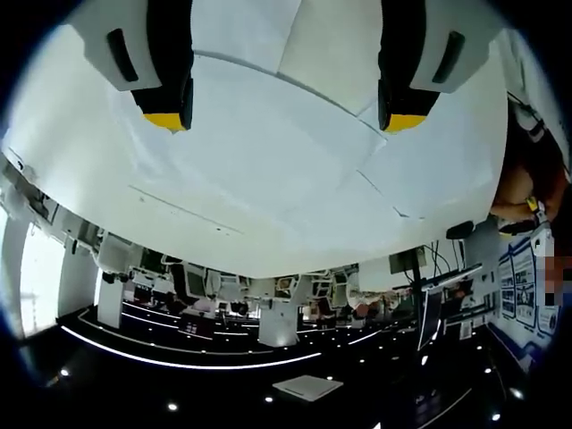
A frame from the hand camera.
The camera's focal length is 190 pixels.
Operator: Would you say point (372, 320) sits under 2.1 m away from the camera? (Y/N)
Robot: N
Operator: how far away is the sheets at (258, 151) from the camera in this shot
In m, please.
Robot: 0.213 m
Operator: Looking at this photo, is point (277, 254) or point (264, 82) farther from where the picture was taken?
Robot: point (277, 254)
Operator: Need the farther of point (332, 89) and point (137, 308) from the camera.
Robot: point (137, 308)
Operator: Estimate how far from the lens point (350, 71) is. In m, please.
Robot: 0.120 m
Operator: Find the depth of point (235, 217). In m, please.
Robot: 0.369 m
